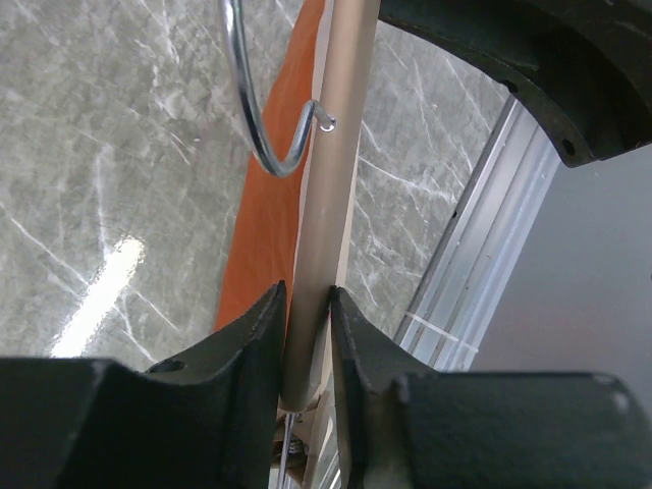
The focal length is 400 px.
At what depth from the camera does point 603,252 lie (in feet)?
1.61

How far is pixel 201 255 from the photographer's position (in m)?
0.34

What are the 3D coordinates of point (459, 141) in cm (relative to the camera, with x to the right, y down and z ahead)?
(14.6, -11.4, 42.9)

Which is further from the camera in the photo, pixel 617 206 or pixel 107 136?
pixel 617 206

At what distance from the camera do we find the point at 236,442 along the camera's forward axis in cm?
6.2

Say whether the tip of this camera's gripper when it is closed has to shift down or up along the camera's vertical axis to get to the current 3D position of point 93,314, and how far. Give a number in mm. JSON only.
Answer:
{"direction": "down", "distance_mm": 36}

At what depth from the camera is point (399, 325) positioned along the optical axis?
0.40m

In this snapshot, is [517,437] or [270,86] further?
[270,86]

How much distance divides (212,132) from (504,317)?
362 millimetres

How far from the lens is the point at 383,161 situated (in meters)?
0.40

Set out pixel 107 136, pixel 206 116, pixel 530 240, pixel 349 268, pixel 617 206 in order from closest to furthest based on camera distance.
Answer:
pixel 107 136
pixel 206 116
pixel 349 268
pixel 530 240
pixel 617 206

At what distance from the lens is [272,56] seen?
1.198ft

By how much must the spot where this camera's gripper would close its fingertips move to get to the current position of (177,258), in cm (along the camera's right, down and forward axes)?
(-11.9, -0.8, 18.9)

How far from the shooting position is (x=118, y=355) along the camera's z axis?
323 millimetres

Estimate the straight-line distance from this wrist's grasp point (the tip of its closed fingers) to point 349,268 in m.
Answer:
0.24

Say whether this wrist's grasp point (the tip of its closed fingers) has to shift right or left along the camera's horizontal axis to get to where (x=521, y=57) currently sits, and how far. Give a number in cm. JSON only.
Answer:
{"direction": "right", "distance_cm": 7.5}

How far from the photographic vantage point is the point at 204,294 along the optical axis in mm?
345

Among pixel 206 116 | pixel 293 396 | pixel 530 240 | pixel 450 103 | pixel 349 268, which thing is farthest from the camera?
pixel 530 240

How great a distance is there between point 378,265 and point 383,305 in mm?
40

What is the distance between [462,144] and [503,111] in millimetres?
71

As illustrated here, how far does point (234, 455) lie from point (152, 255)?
0.30m

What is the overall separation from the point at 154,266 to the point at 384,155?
9.42 inches

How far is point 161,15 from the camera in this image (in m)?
0.34

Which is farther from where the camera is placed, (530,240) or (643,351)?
(643,351)

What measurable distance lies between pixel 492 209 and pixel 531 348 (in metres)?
0.17

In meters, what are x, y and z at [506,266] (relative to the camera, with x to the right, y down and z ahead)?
(0.204, 0.022, 0.445)

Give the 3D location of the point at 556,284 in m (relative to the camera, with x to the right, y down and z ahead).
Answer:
(0.275, 0.045, 0.468)
